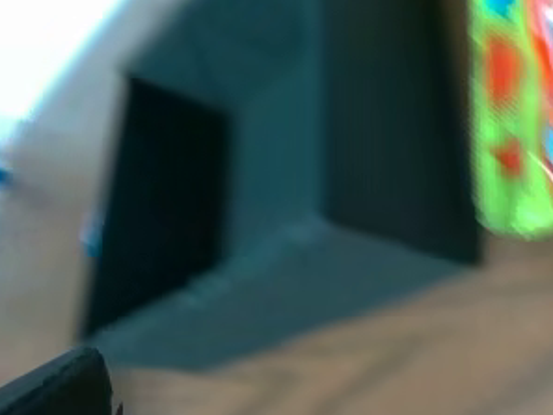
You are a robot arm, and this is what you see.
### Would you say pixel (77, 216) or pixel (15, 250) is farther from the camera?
Pixel (15, 250).

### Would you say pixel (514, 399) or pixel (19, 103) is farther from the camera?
Pixel (19, 103).

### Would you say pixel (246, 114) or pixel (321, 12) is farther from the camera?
Pixel (246, 114).

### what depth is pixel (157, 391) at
0.414 metres.

